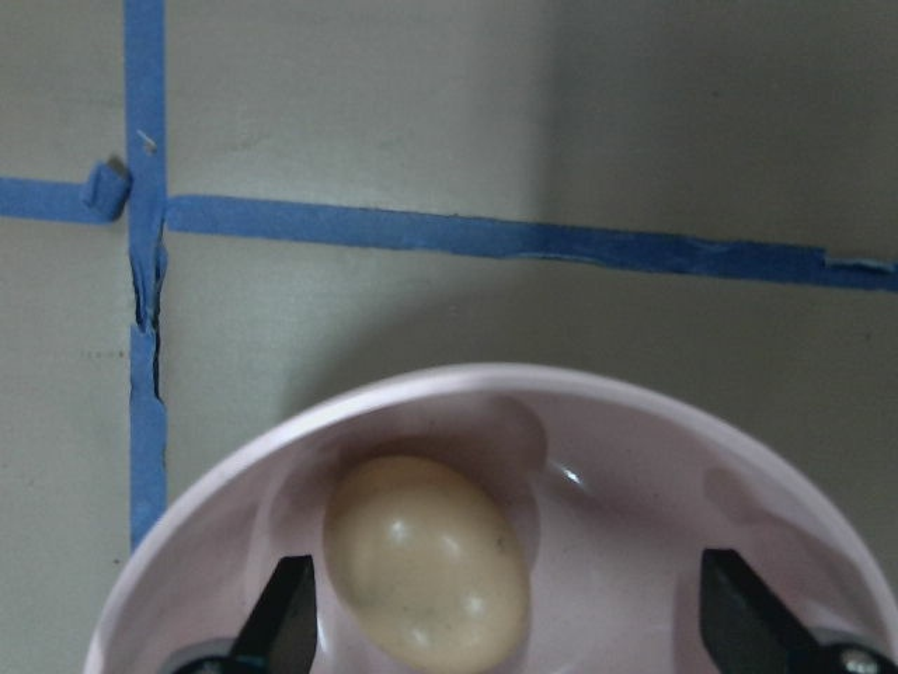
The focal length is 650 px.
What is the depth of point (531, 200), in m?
0.17
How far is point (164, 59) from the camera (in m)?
0.16
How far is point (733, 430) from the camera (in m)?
0.18
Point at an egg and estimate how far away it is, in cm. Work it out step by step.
Pixel: (425, 560)
Edges: (327, 565), (526, 565)
Size in the image = 526 − 327 = 199 px
Physical size ≈ 4.8 cm
Distance from the camera = focal length × physical size / size in the image = 650 × 4.8 / 199 = 15.7 cm
